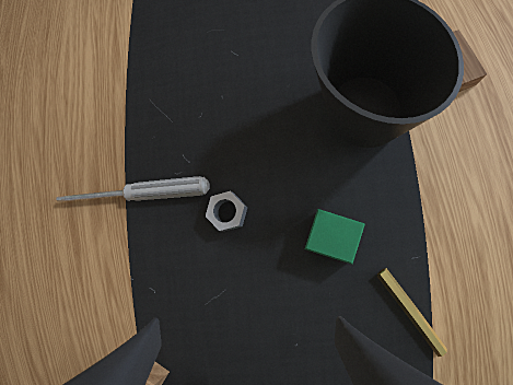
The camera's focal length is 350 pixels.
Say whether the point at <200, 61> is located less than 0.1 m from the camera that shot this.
No.

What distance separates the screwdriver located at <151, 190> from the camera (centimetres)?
26.0 cm from the camera.

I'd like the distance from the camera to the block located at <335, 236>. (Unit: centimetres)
Around 22.6 cm.

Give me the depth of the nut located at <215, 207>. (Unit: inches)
Close to 10.1 in.

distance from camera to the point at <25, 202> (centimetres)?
The camera is 29.4 cm from the point at <25, 202>.

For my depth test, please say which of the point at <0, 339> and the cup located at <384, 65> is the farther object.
The farther one is the point at <0, 339>.

